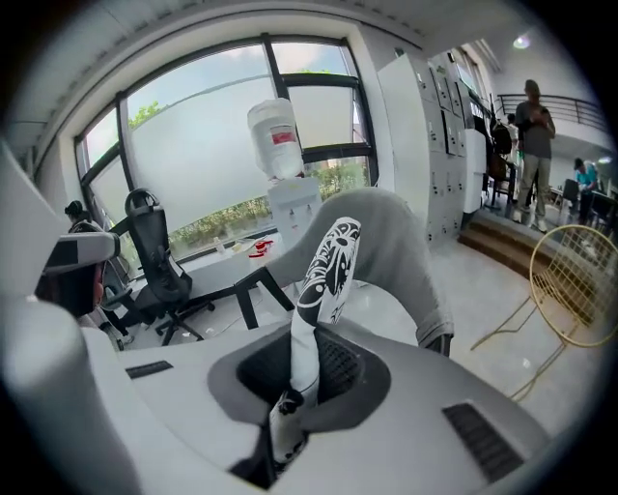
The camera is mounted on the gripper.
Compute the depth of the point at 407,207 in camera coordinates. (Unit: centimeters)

28.0 cm

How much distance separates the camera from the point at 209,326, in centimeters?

105.0 cm

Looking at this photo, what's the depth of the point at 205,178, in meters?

1.140 m

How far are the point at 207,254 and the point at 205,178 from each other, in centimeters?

77.1 cm

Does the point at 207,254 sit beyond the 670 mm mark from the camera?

yes

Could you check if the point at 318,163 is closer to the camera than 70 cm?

no

